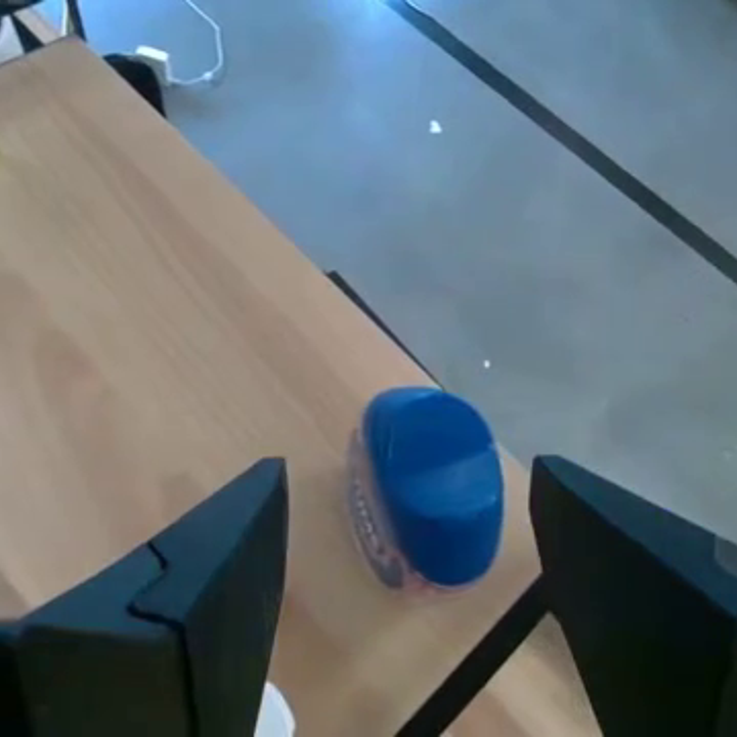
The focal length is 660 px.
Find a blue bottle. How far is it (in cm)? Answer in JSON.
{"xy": [426, 488], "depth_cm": 20.6}
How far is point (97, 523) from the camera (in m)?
0.274
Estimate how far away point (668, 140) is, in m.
1.939
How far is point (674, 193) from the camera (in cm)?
184.4
